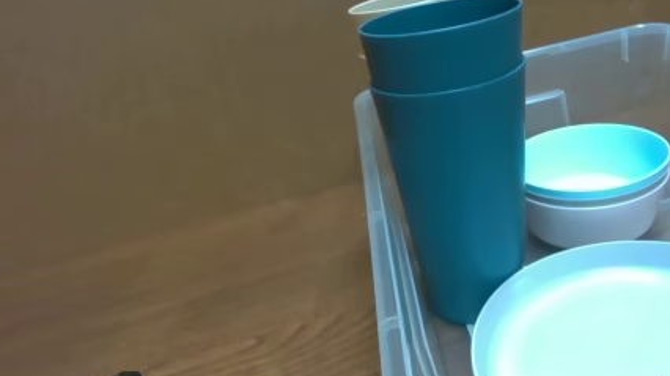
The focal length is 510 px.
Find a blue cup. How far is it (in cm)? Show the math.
Position in the image: (442, 44)
Edges: (367, 59), (520, 32)
Apparent size = √((520 - 367)² + (59 - 32)²) = 155 px
Physical size ≈ 8.0 cm
Distance = focal length · physical size / apparent size = 510 · 8.0 / 155 = 26.3 cm
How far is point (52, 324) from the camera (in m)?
0.482
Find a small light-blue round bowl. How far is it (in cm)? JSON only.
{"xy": [593, 161], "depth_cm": 43.7}
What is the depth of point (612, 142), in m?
0.431
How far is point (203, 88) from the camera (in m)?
0.548
